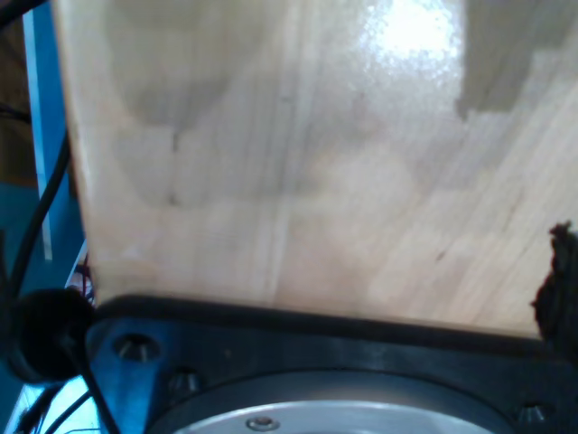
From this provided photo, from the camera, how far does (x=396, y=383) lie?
5.41 inches

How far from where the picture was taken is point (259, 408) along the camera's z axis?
13.8cm

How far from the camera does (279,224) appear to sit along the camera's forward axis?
12.5 centimetres

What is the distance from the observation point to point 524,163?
0.372 ft

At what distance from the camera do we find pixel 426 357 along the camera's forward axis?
14.9 centimetres

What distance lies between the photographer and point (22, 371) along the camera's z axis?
154mm

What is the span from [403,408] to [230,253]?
0.057m

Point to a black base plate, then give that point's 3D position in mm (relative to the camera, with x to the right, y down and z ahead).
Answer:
(361, 363), at (20, 38, 148)

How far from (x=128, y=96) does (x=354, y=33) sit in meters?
0.043

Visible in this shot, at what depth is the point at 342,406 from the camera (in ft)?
0.445

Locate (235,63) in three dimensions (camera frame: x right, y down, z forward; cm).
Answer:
(-0.9, -2.8, 9.9)

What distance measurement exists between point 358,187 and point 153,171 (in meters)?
0.044

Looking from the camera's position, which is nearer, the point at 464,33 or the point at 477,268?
the point at 464,33

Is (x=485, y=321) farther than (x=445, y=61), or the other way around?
(x=485, y=321)

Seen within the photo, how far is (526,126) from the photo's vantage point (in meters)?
0.108

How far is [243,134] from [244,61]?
1.5 cm

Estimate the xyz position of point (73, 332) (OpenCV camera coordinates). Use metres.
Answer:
(-0.060, 0.031, 0.156)
